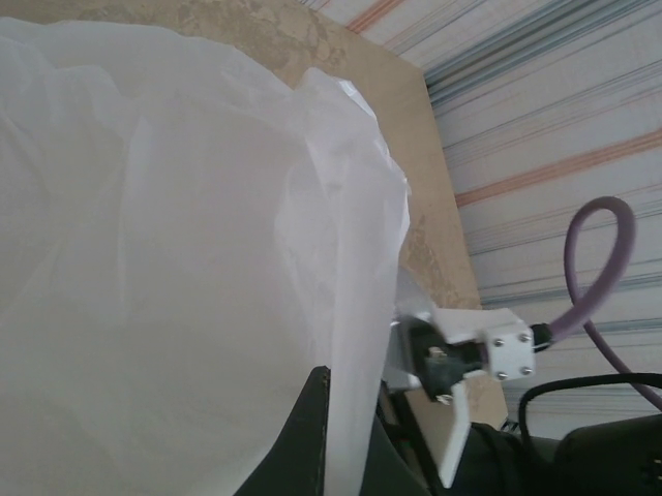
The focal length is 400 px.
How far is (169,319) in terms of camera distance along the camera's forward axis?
0.291 meters

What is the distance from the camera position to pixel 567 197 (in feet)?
2.391

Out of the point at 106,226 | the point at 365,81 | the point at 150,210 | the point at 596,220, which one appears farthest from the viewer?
the point at 596,220

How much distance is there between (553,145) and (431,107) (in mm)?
262

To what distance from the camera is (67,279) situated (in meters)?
0.242

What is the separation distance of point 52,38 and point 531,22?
2.469 feet

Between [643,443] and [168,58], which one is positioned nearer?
[643,443]

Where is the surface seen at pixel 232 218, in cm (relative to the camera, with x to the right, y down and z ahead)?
(-8.3, -2.4, 35.5)

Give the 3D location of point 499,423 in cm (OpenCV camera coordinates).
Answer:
(31.2, 32.2, 72.3)

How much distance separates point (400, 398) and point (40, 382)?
198 mm

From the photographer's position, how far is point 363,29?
0.646 meters

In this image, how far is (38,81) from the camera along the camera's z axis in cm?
25.2

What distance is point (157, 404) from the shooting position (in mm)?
276

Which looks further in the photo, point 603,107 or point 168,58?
point 603,107

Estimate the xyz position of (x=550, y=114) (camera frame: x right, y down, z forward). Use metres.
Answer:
(0.411, -0.241, 0.734)

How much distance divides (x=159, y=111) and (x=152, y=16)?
0.111 m

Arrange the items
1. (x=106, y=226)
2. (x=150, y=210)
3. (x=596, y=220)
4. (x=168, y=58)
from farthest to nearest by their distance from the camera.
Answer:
1. (x=596, y=220)
2. (x=168, y=58)
3. (x=150, y=210)
4. (x=106, y=226)

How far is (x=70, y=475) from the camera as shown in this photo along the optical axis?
0.226 metres

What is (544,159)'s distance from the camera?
74.7 centimetres

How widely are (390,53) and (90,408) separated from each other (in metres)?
0.709

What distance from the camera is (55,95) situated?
25.7 centimetres

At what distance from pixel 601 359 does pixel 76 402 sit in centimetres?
81.0

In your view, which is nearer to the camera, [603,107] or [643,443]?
[643,443]
